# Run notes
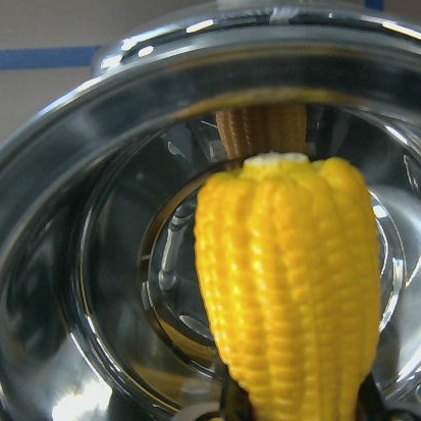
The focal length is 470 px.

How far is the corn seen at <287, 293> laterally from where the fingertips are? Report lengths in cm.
0.5cm to the left
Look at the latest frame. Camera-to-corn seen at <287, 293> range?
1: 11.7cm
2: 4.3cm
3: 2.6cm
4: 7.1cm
1
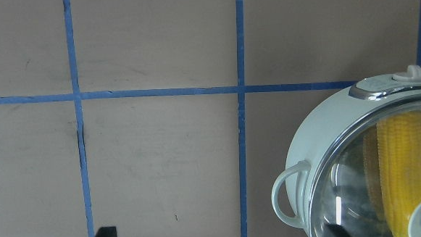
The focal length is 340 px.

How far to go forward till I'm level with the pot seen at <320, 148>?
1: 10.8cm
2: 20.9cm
2
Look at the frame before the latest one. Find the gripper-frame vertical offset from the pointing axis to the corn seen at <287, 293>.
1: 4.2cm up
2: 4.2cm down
1
